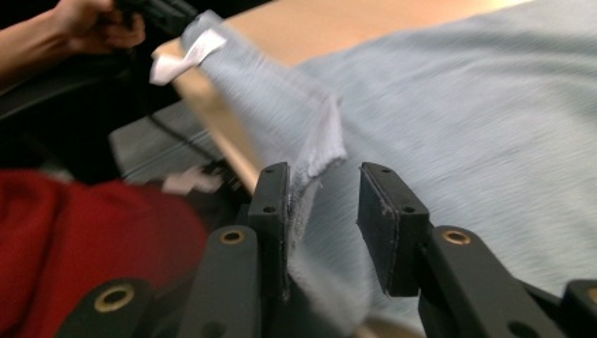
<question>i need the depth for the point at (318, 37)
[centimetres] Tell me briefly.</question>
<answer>45.8cm or so.</answer>
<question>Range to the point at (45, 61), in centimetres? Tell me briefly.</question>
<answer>The point at (45, 61) sits about 37.4cm away.</answer>
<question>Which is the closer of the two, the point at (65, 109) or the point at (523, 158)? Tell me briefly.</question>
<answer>The point at (523, 158) is closer.</answer>
